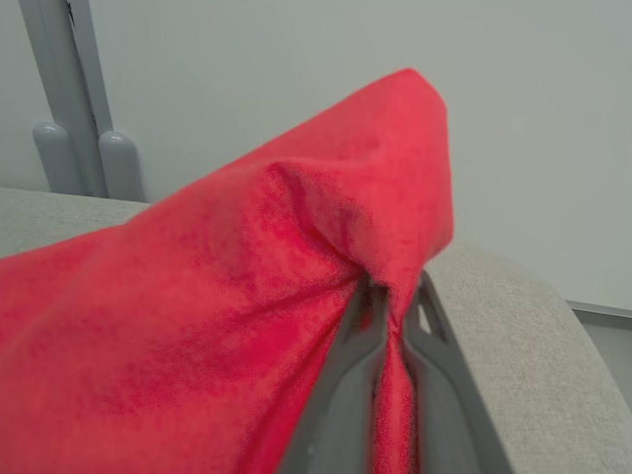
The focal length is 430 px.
Is the point at (109, 68) in excess of 20 cm from the lens? (Y/N) -> Y.
Which is the more distant of the point at (516, 45) and the point at (179, 130)? -> The point at (179, 130).
depth of the point at (566, 23)
In centimetres, please. -> About 39.7 cm.
